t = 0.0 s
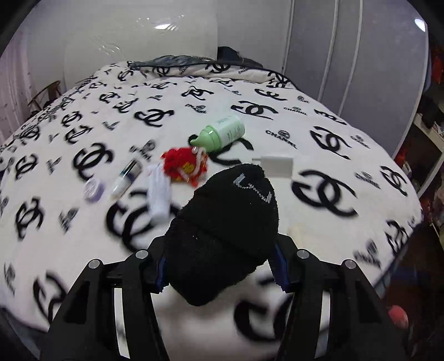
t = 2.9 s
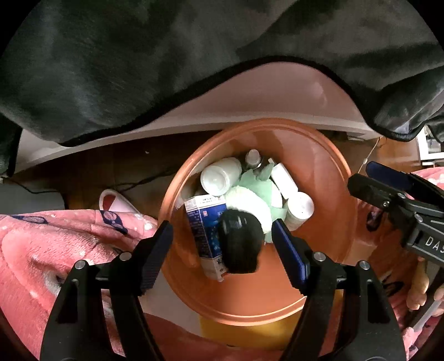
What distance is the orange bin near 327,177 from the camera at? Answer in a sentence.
I'd say 202 mm.

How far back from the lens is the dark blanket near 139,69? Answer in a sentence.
That's 54 mm.

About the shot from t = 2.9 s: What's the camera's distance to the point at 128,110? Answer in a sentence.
That's 71 mm.

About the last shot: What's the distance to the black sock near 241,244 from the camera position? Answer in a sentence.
It's about 197 mm away.

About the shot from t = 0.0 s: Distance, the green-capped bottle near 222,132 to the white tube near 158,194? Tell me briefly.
145 mm or so.

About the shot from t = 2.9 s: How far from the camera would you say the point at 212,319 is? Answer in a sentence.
Its depth is about 141 mm.

